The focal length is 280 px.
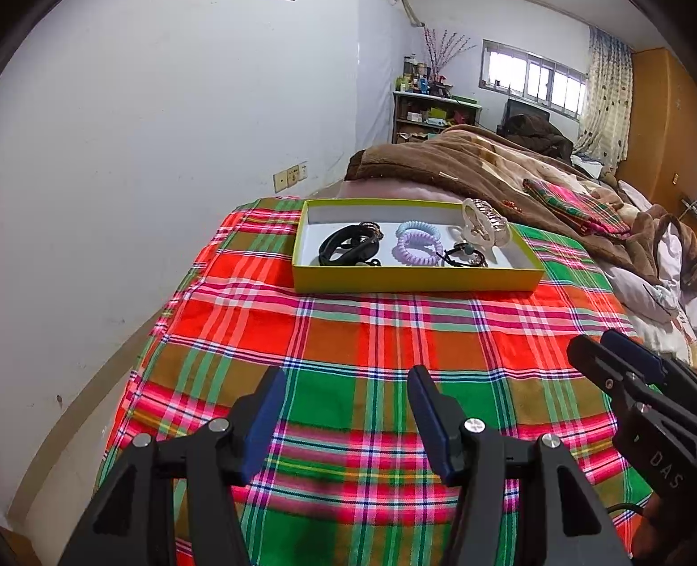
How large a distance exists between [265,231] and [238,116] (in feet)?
2.585

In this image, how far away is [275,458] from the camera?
0.145m

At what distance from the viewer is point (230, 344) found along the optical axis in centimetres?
21.1

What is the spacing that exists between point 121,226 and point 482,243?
0.882 metres

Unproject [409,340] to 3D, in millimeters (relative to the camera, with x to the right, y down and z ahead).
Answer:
(51, 48, 222)

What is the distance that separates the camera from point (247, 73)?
2.475 feet

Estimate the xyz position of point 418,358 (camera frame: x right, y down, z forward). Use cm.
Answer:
(5.6, 6.0, 20.9)

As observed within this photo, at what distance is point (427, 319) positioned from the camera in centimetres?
23.9

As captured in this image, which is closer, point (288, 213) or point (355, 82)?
point (288, 213)

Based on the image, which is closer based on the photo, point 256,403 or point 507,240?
point 256,403

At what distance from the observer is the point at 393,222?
373 millimetres

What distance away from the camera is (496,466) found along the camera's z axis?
52 mm

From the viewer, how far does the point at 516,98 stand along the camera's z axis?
173.4cm

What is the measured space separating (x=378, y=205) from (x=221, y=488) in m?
0.358

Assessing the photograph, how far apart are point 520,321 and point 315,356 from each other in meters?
0.203

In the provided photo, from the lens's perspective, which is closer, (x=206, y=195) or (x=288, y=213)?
(x=288, y=213)

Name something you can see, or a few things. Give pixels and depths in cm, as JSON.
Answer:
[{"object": "plaid-covered desk", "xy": [349, 333], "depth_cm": 22.6}]

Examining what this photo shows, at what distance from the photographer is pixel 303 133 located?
1.188 meters
